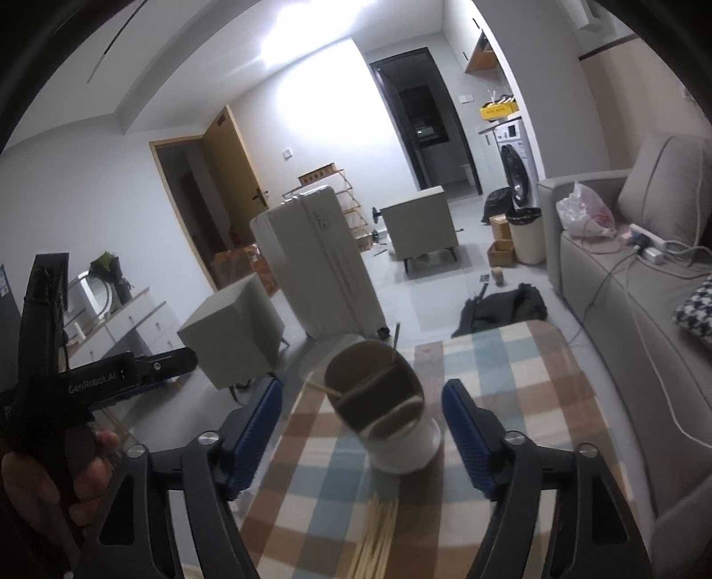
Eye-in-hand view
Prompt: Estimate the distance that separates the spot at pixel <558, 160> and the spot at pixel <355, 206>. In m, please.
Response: 2.0 m.

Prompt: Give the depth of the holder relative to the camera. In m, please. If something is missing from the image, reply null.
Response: 0.3 m.

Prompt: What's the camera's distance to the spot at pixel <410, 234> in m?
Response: 1.7 m.

